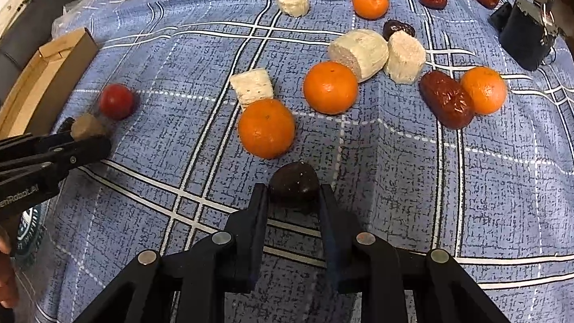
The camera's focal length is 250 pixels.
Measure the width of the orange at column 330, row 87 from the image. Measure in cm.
3.2 centimeters.

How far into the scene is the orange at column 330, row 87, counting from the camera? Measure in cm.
13.8 centimeters.

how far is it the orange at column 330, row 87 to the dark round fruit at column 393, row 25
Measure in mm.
91 millimeters.

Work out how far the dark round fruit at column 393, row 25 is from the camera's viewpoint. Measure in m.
0.174 meters.

